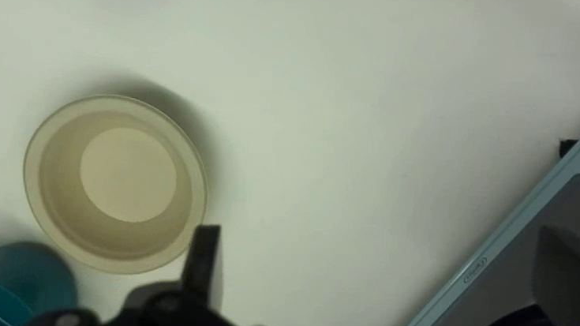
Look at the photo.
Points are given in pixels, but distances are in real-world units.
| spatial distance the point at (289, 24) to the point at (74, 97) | 196 millimetres |
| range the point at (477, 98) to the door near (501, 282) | 146 millimetres |
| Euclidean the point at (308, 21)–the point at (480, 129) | 164 millimetres |
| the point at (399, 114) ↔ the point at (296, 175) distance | 101 millimetres |
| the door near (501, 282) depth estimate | 423 millimetres |
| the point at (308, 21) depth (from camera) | 462 millimetres |
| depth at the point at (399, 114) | 478 millimetres |
